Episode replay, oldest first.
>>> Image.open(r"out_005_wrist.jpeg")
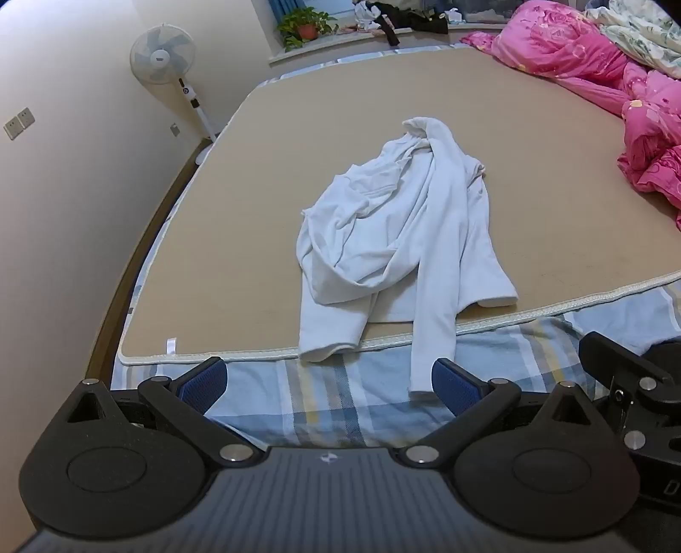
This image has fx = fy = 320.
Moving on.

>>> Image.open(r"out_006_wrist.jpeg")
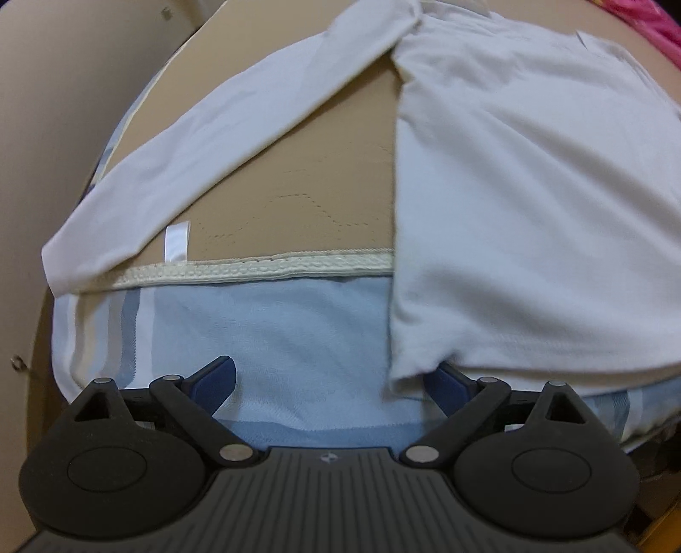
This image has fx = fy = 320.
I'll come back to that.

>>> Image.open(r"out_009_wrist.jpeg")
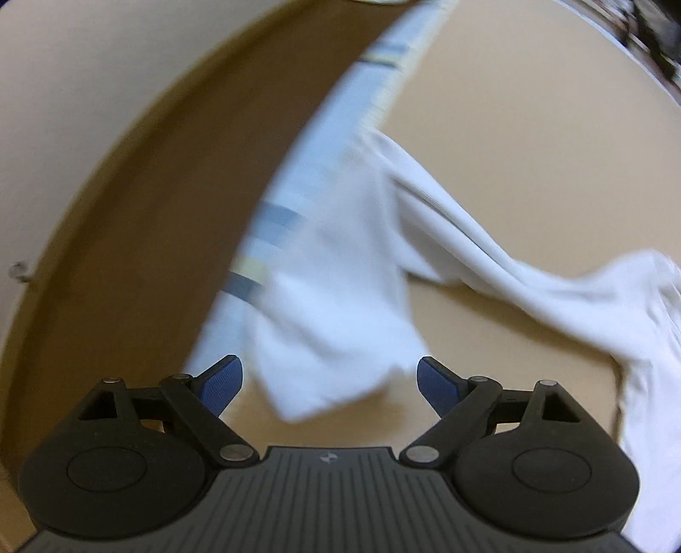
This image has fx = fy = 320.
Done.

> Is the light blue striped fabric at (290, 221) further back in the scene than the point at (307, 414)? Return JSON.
{"value": true}
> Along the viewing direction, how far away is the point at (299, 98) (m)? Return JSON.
{"value_m": 1.053}
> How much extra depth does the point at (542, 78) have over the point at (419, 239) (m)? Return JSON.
{"value_m": 0.115}
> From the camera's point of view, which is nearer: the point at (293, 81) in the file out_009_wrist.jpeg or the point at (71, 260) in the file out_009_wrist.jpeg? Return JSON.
{"value": "point at (71, 260) in the file out_009_wrist.jpeg"}
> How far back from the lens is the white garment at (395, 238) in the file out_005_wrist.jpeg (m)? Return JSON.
{"value_m": 0.453}
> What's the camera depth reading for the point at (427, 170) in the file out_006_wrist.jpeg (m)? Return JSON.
{"value_m": 0.187}
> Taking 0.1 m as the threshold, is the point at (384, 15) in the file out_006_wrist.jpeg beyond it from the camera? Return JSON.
{"value": true}
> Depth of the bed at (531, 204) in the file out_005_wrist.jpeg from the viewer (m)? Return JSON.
{"value_m": 0.449}
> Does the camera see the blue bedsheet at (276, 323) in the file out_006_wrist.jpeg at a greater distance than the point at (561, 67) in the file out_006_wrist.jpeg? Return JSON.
{"value": false}
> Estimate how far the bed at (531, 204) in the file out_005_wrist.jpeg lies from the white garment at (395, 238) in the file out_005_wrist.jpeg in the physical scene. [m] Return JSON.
{"value_m": 0.256}
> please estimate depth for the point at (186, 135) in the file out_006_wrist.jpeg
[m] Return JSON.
{"value_m": 0.239}
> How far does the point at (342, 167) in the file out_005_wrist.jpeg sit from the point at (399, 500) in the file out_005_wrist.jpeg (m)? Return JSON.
{"value_m": 0.663}
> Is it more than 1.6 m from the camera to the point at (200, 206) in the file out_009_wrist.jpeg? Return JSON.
{"value": false}
